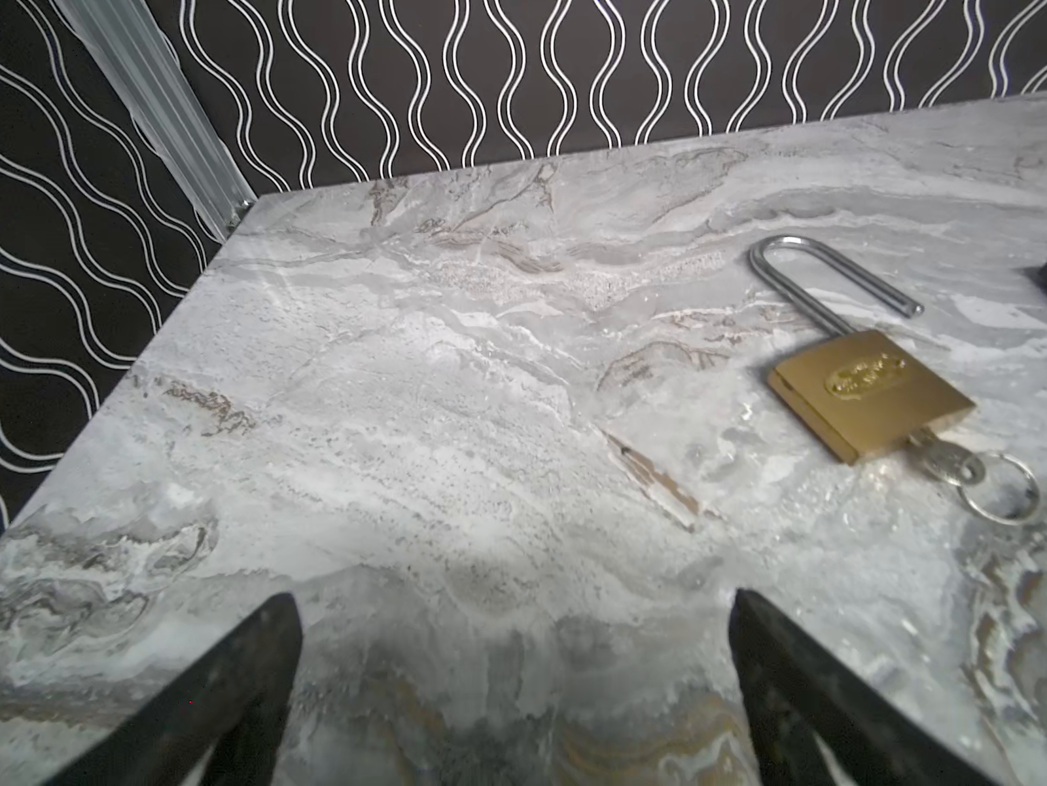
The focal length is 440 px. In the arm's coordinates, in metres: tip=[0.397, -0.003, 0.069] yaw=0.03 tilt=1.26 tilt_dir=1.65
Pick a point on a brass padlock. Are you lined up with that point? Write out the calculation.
Brass padlock: at (871, 395)
Where the gripper would land, going straight down: (538, 689)
Gap right in the image ≈ 0.138 m
Gap up in the image ≈ 0.083 m
Image right, in the arm's axes = (cos(yaw), sin(yaw)) = (cos(0.03), sin(0.03)) = (1.000, 0.030)
Image up, in the arm's axes = (-sin(yaw), cos(yaw)) = (-0.030, 1.000)
Move = gap right × image right + gap up × image up = 0.138 × (1.000, 0.030) + 0.083 × (-0.030, 1.000) = (0.136, 0.087) m
Goal = tip + move = (0.397, -0.003) + (0.136, 0.087) = (0.533, 0.084) m
Distance to move = √(0.136² + 0.087²) = 0.161 m
Lined up (within 0.02 m)? 0.161 ≥ 0.02, so no
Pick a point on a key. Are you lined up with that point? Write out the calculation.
Key: at (943, 459)
Where the gripper would land, going straight down: (538, 689)
Gap right in the image ≈ 0.151 m
Gap up in the image ≈ 0.059 m
Image right, in the arm's axes = (cos(yaw), sin(yaw)) = (cos(0.03), sin(0.03)) = (1.000, 0.030)
Image up, in the arm's axes = (-sin(yaw), cos(yaw)) = (-0.030, 1.000)
Move = gap right × image right + gap up × image up = 0.151 × (1.000, 0.030) + 0.059 × (-0.030, 1.000) = (0.149, 0.064) m
Goal = tip + move = (0.397, -0.003) + (0.149, 0.064) = (0.546, 0.061) m
Distance to move = √(0.149² + 0.064²) = 0.162 m
Lined up (within 0.02 m)? 0.162 ≥ 0.02, so no
